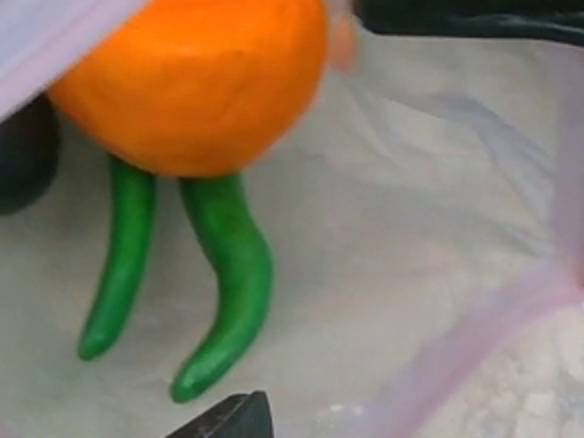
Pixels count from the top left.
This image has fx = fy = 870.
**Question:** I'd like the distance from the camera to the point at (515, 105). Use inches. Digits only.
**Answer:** 15.3

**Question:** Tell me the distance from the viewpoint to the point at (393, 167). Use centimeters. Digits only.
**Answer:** 35.1

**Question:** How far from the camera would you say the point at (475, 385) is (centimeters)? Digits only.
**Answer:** 32.5

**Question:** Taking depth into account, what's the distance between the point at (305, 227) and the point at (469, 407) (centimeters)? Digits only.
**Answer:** 9.2

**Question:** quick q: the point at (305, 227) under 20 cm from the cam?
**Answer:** no

